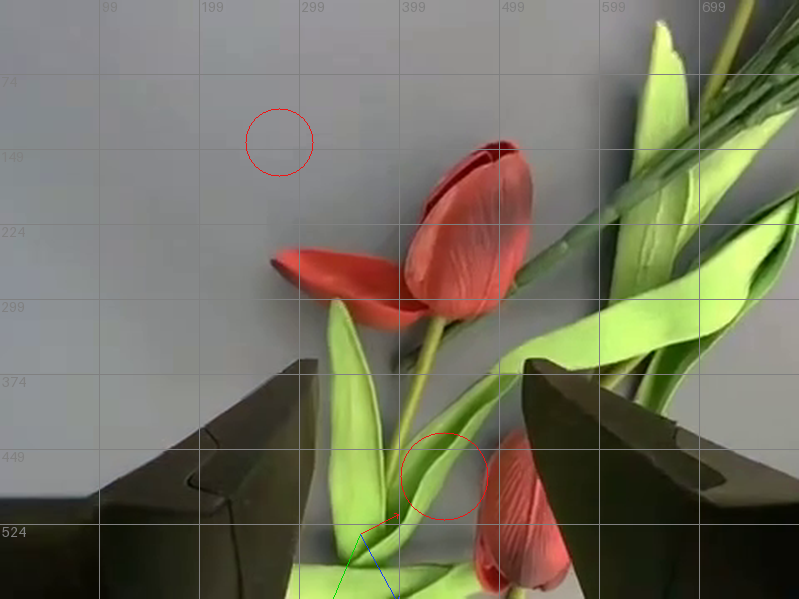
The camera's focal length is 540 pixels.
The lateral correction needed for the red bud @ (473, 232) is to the right.
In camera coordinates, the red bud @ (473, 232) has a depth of 5 inches.
